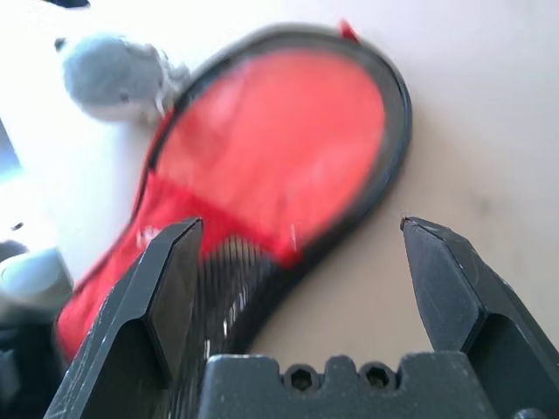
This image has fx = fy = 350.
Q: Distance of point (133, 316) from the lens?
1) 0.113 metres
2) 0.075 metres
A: 2
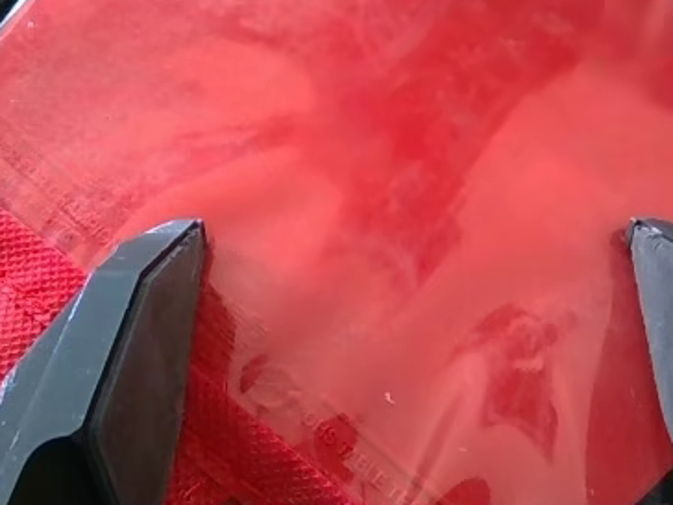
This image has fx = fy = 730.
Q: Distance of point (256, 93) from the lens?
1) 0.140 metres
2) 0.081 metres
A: 1
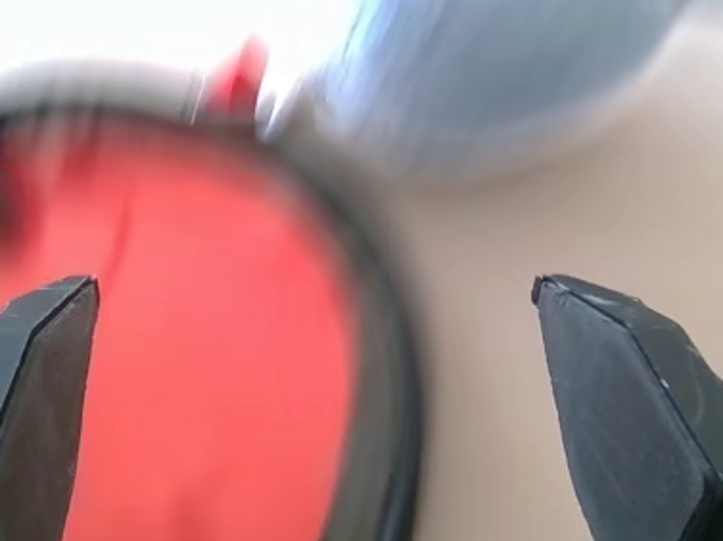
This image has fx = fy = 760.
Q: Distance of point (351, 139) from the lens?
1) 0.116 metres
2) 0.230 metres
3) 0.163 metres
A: 2
